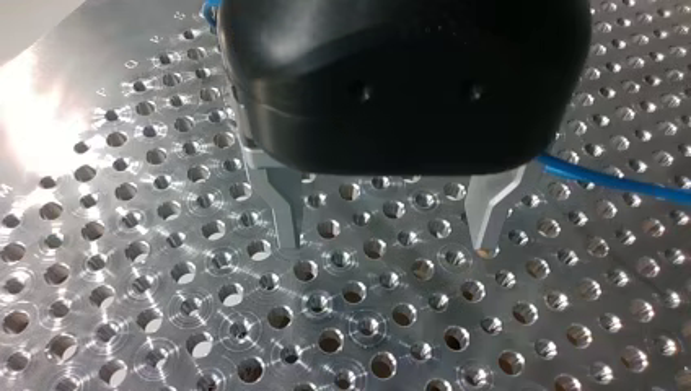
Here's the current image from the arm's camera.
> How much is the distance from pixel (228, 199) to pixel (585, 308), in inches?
5.7 inches.
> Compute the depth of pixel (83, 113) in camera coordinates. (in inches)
8.7 inches.
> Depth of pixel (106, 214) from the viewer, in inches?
7.7 inches.
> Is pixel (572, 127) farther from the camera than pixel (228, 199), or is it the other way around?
Pixel (572, 127).
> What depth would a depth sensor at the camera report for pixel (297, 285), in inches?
7.3 inches.
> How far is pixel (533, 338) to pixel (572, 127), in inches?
4.2 inches.
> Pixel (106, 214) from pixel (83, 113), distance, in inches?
2.2 inches.
